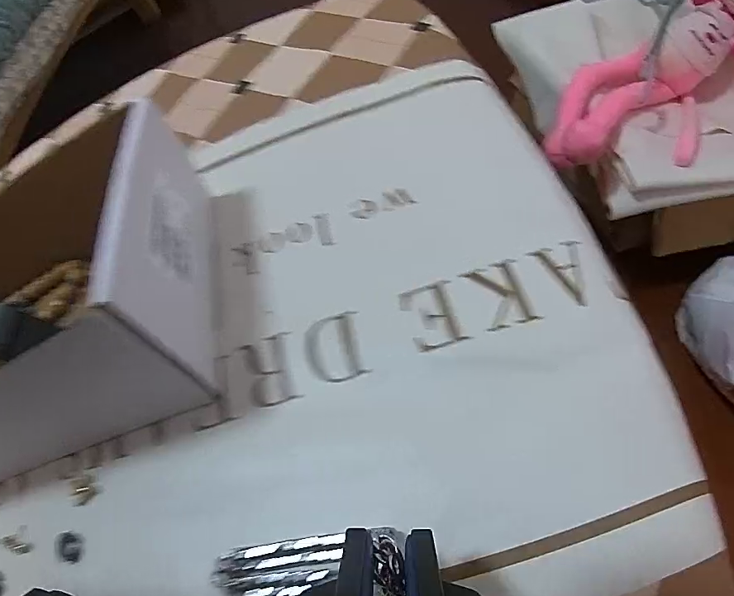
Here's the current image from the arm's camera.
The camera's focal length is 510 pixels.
**What is the depth separation between the spot at pixel (444, 539) and the pink plush toy at (679, 68), the farther of the two?**
By about 40.1 cm.

**How far from the pink plush toy at (679, 68) is the spot at pixel (596, 65)?**
approx 11.6 cm

**Compute the depth of the spot at pixel (159, 35) in camera coordinates.**
I'd say 164.3 cm.

**farther from camera: the spot at pixel (613, 280) than the spot at pixel (661, 431)? Reply YES or NO.**
YES.

**What's the z-distance of the spot at pixel (675, 276) from the camera?**
Close to 63.8 cm.

**Which has the lower depth value, the spot at pixel (130, 384) or the spot at pixel (596, 65)?**
It's the spot at pixel (130, 384).

